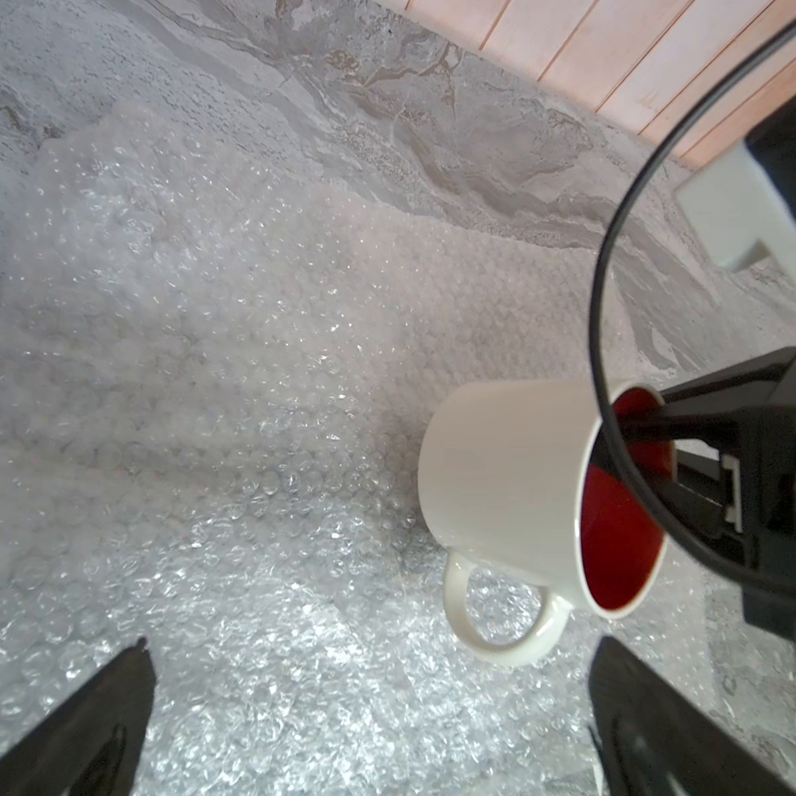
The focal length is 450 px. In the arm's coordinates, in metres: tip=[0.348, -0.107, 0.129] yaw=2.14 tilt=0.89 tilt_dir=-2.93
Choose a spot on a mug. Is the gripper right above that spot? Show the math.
Mug: at (502, 469)
Where the gripper would land: (265, 616)
Offset right in the picture ≈ 0.068 m
Offset up in the picture ≈ 0.050 m
Picture right, in the arm's axes = (cos(yaw), sin(yaw)) = (cos(2.14), sin(2.14)) = (-0.539, 0.842)
Picture up, in the arm's axes = (-sin(yaw), cos(yaw)) = (-0.842, -0.539)
Move = offset right · picture right + offset up · picture up = 0.068 · (-0.539, 0.842) + 0.050 · (-0.842, -0.539) = (-0.079, 0.030) m
Goal = tip + move = (0.348, -0.107) + (-0.079, 0.030) = (0.269, -0.077) m
Distance to move = √((-0.079)² + 0.030²) = 0.085 m
Lined up (within 0.02 m)? 0.085 ≥ 0.02, so no
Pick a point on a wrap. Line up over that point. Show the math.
Wrap: at (192, 414)
Where the gripper would land: (265, 616)
Offset right in the picture ≈ -0.040 m
Offset up in the picture ≈ 0.080 m
Picture right, in the arm's axes = (cos(yaw), sin(yaw)) = (cos(2.14), sin(2.14)) = (-0.539, 0.842)
Picture up, in the arm's axes = (-sin(yaw), cos(yaw)) = (-0.842, -0.539)
Move = offset right · picture right + offset up · picture up = -0.040 · (-0.539, 0.842) + 0.080 · (-0.842, -0.539) = (-0.046, -0.077) m
Goal = tip + move = (0.348, -0.107) + (-0.046, -0.077) = (0.302, -0.184) m
Distance to move = √((-0.046)² + (-0.077)²) = 0.090 m
Already lined up (within 0.02 m)? 0.090 ≥ 0.02, so no
